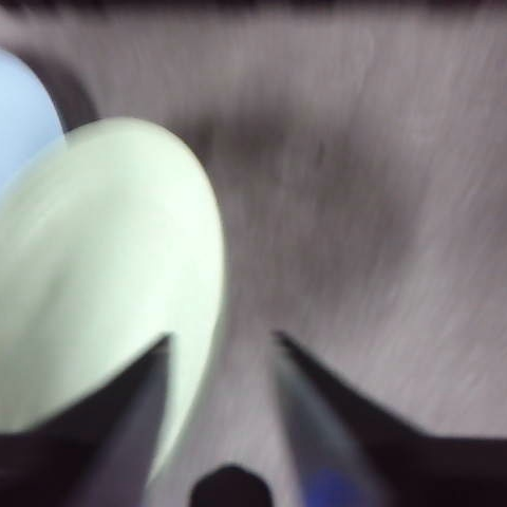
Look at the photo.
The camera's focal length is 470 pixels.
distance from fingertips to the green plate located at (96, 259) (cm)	13
